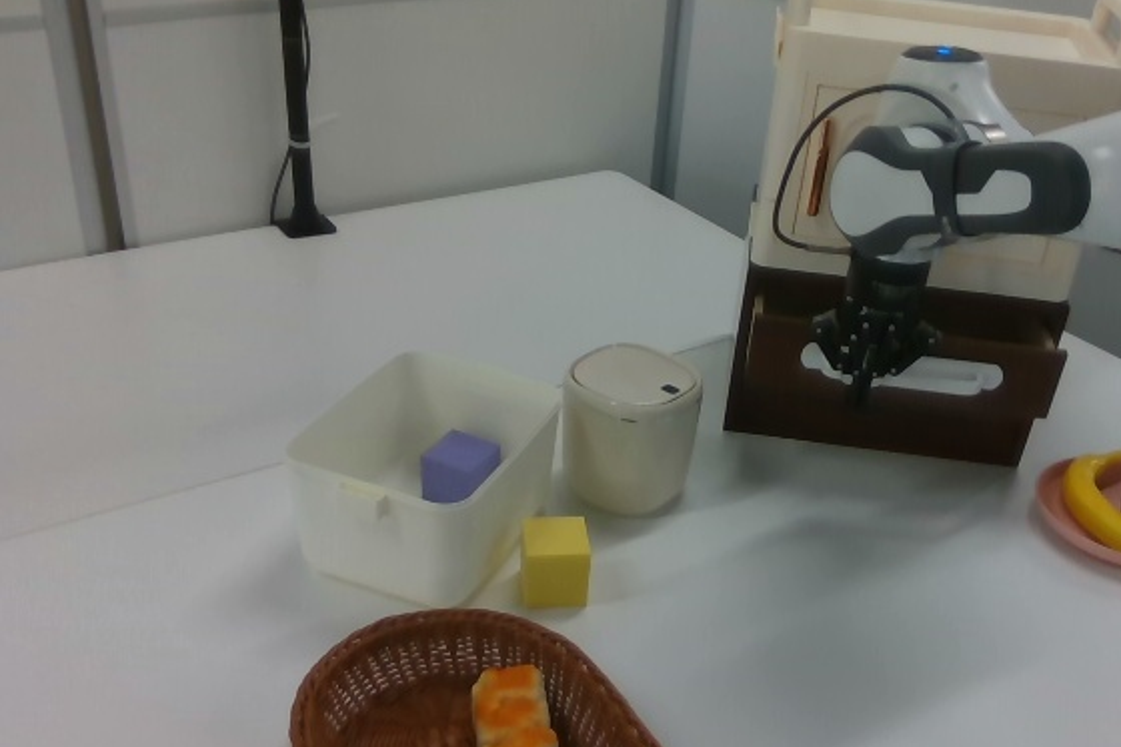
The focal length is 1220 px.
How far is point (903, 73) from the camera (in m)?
1.020
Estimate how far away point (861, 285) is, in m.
1.139
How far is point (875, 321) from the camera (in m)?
1.178
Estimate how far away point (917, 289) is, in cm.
113.6
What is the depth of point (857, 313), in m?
1.173
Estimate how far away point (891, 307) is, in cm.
113.8
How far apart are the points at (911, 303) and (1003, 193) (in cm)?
30.6
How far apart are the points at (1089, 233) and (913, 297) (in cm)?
32.9
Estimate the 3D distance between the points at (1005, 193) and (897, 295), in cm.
29.6
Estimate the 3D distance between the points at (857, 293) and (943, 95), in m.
0.206
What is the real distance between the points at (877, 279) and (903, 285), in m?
0.025
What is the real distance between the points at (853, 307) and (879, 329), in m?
0.036
